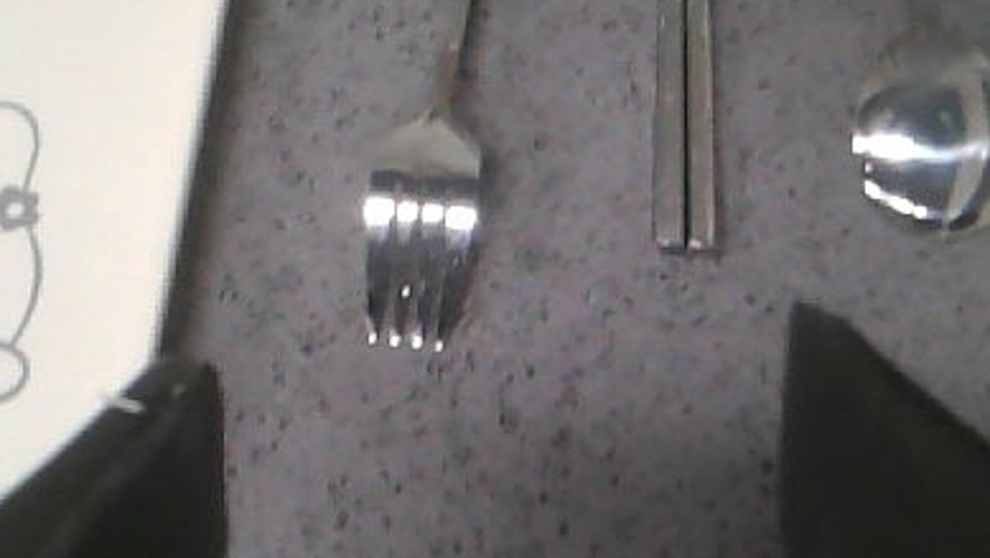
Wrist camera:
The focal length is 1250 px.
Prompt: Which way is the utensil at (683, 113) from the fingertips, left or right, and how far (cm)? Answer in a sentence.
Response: To be in line with the utensil at (683, 113), the fingertips should slide 4.2 cm right.

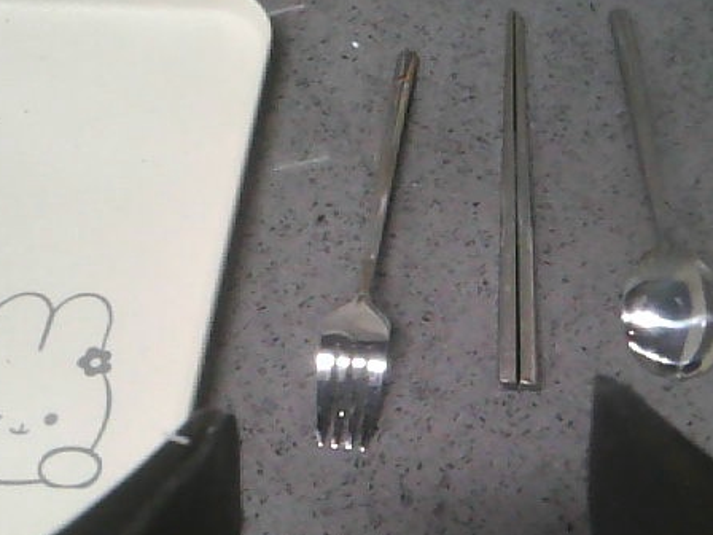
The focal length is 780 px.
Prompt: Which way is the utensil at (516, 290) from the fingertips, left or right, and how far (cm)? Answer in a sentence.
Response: To be in line with the utensil at (516, 290), the fingertips should slide 3.8 cm right.

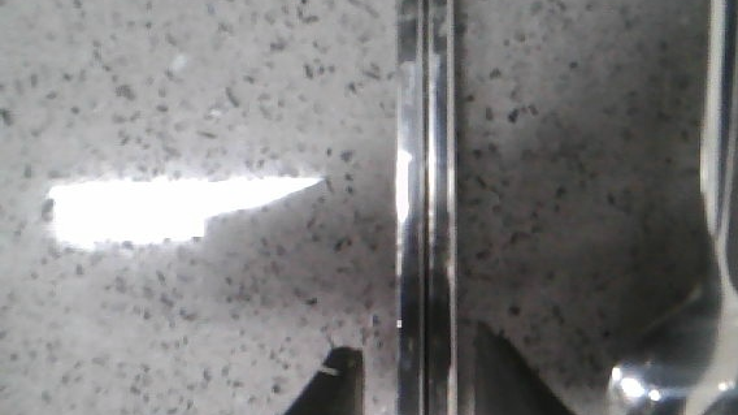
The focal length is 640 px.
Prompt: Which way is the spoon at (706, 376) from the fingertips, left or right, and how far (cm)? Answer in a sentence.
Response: To be in line with the spoon at (706, 376), the fingertips should slide 6.0 cm right.

